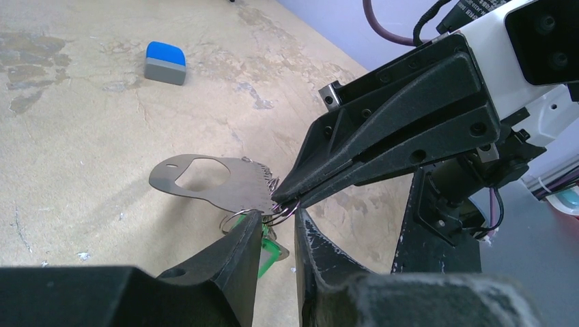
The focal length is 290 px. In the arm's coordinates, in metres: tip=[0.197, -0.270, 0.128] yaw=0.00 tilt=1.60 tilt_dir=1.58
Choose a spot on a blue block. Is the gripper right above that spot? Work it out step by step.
Blue block: pixel (165, 71)
Going straight down, the gripper lands at: (219, 295)
Gap right in the picture ≈ -0.108 m
Gap up in the picture ≈ 0.222 m
Picture right, in the arm's axes = (cos(yaw), sin(yaw)) = (cos(0.00), sin(0.00)) = (1.000, 0.000)
Picture up, in the arm's axes = (-sin(yaw), cos(yaw)) = (0.000, 1.000)
Move = gap right × picture right + gap up × picture up = -0.108 × (1.000, 0.000) + 0.222 × (0.000, 1.000) = (-0.108, 0.222) m
Goal = tip + move = (0.197, -0.270) + (-0.108, 0.222) = (0.089, -0.048) m
Distance to move = √((-0.108)² + 0.222²) = 0.247 m
Lined up (within 0.02 m)? 0.247 ≥ 0.02, so no
